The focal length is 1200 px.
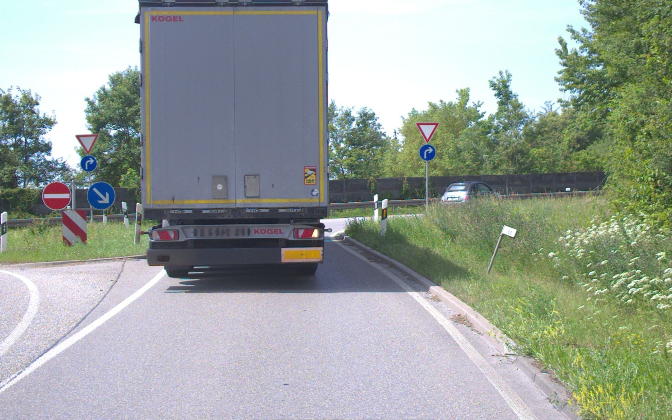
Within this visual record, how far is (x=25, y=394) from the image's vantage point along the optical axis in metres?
8.73

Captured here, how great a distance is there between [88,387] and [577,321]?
217 inches

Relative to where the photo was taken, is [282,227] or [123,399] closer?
[123,399]

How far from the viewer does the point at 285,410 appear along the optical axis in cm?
819

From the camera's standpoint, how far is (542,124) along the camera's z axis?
75.2m

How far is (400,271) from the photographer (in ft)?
65.3

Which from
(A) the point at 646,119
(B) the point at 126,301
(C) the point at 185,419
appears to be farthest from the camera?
(A) the point at 646,119

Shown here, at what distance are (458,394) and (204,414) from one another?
1925 mm

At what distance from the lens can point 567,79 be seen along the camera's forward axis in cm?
4327

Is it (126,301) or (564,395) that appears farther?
(126,301)

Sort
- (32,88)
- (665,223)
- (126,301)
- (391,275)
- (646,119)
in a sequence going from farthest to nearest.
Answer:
(32,88) → (646,119) → (665,223) → (391,275) → (126,301)

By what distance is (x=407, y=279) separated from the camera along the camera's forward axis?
18.4 metres

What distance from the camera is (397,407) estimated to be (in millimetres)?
8350

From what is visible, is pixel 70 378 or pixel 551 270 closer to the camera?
pixel 70 378

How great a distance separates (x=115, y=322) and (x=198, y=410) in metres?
5.21

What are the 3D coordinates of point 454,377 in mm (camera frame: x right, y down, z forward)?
(967, 1371, 9627)

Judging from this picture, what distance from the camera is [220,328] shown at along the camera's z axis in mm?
12611

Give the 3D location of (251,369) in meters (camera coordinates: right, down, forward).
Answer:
(-0.68, 1.36, 10.01)

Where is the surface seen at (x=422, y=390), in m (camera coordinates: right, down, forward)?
(0.67, 1.38, 9.04)

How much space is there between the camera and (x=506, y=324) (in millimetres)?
11723

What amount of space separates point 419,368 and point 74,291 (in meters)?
8.37

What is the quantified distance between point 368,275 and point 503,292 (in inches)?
179

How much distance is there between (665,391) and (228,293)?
931 cm
